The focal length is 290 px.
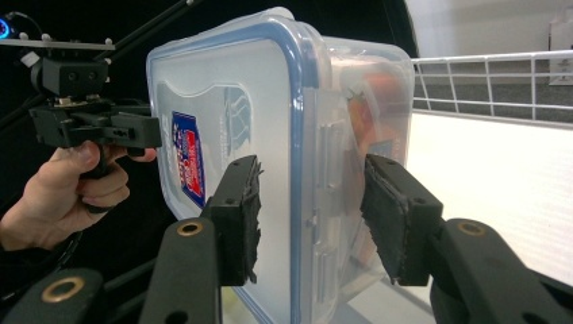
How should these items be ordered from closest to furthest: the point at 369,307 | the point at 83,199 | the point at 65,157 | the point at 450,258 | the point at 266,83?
the point at 450,258, the point at 266,83, the point at 65,157, the point at 83,199, the point at 369,307

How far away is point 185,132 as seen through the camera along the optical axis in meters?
0.20

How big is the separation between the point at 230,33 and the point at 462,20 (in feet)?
5.56

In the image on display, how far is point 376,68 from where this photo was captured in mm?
107

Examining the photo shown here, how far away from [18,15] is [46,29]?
61 mm

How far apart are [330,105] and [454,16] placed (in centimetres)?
171.8

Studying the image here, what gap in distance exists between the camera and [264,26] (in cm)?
9.5

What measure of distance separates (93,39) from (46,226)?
0.88 meters

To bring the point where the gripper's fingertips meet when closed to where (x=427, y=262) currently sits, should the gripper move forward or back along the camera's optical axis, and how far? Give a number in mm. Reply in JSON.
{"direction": "back", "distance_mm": 40}

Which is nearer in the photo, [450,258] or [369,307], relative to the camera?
[450,258]

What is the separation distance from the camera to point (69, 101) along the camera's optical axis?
0.839ft

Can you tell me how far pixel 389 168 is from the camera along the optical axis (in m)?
0.09

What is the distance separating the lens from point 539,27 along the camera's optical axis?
48.02 inches

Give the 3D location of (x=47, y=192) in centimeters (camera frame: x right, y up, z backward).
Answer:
(-20.3, -2.5, -24.8)

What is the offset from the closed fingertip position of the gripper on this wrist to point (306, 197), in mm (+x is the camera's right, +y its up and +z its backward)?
(-3, -3, 21)

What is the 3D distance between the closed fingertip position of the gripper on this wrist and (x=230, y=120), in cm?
5.6

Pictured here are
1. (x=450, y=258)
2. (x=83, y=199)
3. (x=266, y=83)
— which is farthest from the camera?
(x=83, y=199)

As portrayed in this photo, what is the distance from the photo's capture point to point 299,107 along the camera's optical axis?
3.36 inches

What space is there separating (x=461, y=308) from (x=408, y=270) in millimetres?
15

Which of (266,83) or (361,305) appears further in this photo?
(361,305)

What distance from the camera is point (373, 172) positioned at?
0.306 ft

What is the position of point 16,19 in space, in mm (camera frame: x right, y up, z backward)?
(-741, 396, -808)

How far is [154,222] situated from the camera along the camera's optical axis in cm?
126.3

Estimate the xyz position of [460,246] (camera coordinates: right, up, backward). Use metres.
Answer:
(0.036, -0.017, -0.060)

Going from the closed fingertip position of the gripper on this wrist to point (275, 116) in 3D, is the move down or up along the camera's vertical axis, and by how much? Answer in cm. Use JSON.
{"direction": "up", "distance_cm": 2.4}

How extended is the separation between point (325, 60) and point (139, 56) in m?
1.11
